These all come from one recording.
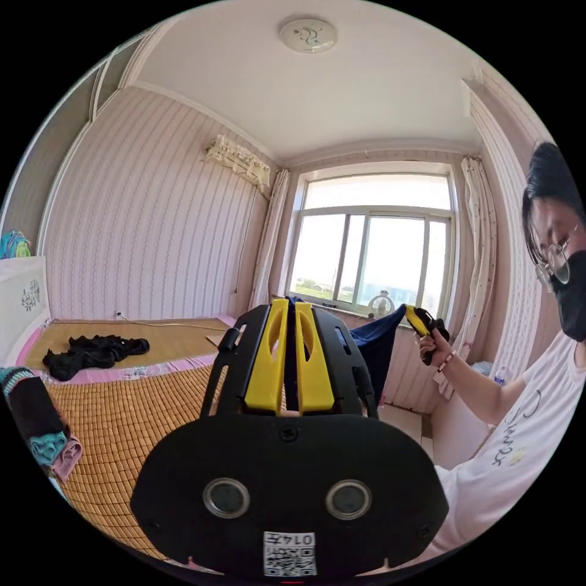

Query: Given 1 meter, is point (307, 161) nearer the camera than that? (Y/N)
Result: N
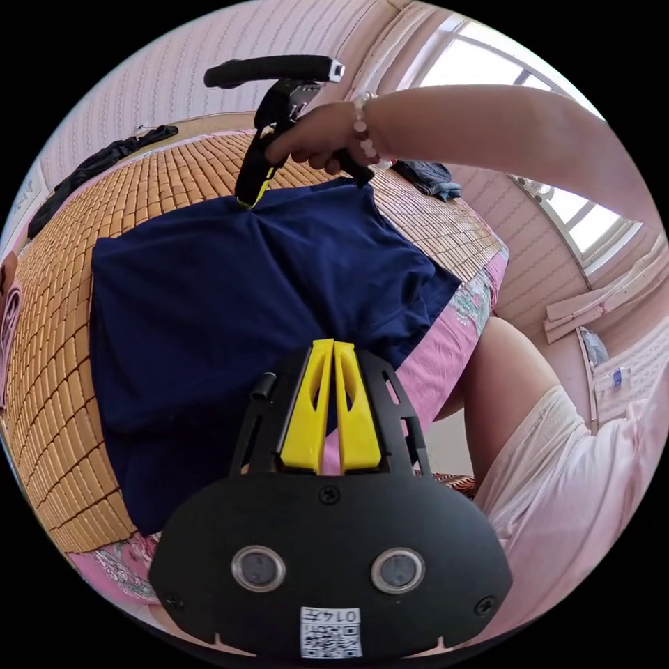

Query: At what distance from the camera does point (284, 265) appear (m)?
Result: 0.20 meters or so.
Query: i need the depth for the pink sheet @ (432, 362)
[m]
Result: The camera is 0.23 meters from the pink sheet @ (432, 362).
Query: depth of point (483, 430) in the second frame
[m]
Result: Depth: 0.27 meters.
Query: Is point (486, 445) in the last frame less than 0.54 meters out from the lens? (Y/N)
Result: Y
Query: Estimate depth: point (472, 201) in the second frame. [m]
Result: I'd say 1.11 meters.
